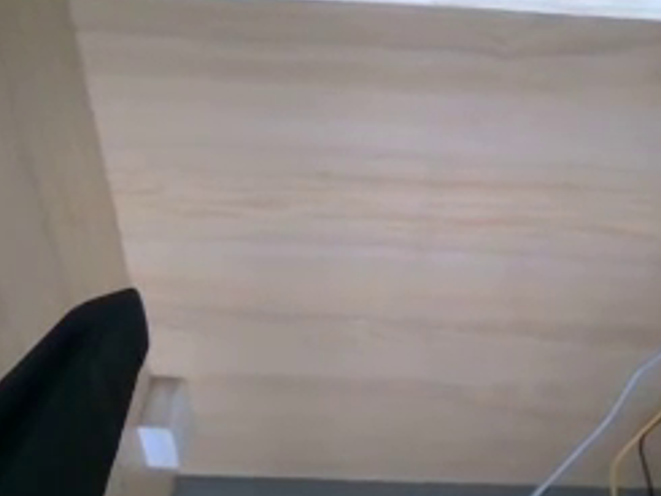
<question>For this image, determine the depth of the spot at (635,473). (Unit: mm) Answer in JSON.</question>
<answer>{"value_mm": 1175}</answer>
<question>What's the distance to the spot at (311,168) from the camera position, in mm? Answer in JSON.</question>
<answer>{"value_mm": 913}</answer>
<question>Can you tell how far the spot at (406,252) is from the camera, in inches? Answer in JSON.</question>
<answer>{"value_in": 38.3}</answer>
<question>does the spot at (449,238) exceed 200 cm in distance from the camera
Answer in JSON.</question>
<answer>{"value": false}</answer>
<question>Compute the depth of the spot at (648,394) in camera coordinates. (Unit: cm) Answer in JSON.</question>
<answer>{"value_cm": 108.2}</answer>
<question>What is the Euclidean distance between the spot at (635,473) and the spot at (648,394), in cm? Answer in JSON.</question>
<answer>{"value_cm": 15.6}</answer>
